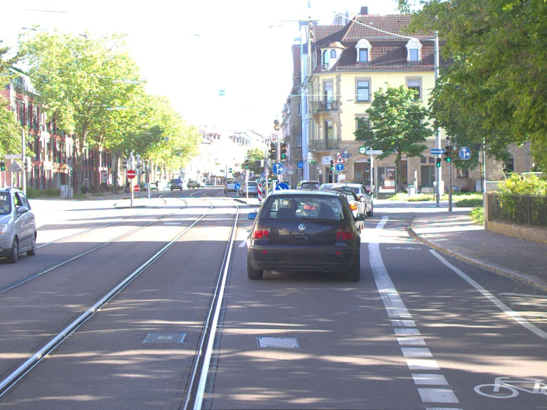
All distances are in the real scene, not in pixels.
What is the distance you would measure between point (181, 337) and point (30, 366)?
6.08ft

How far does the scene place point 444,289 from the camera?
1667cm

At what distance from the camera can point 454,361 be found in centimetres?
1022

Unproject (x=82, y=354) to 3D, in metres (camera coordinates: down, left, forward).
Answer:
(1.32, 1.69, 10.39)

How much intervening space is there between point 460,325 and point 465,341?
48.1 inches

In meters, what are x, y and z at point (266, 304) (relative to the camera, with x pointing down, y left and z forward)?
(1.21, 0.08, 14.39)

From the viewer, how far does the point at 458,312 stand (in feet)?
45.0

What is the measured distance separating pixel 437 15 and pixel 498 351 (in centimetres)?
1172

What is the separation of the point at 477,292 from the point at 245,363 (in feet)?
22.7

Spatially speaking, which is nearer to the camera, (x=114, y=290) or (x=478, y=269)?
(x=114, y=290)

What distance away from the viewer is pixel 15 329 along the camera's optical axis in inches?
482

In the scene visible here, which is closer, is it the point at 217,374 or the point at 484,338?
the point at 217,374

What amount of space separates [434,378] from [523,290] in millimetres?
7823

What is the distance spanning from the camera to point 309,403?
814 cm

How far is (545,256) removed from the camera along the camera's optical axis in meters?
22.5

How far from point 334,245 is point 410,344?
570 centimetres

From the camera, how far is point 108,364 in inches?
382

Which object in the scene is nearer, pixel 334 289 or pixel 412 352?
pixel 412 352

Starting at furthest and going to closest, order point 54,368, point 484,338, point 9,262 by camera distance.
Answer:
point 9,262
point 484,338
point 54,368

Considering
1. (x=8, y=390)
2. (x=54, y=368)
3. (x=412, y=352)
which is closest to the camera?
(x=8, y=390)

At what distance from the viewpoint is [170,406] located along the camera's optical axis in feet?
26.4

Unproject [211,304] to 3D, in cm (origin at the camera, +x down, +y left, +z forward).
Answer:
(122, 77, 1440)

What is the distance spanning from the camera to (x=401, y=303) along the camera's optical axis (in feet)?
47.9
